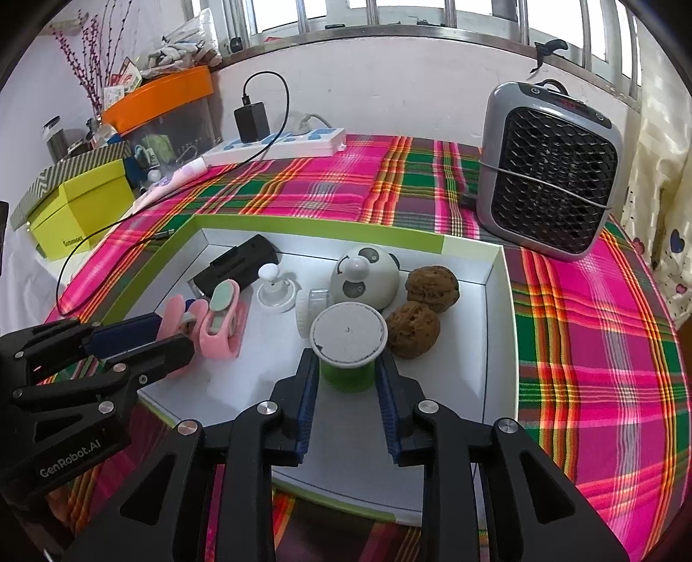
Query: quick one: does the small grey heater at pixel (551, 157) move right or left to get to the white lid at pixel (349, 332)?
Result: left
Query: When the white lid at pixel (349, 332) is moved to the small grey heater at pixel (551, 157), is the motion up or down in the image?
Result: up
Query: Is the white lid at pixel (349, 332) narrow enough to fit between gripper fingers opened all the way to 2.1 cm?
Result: No
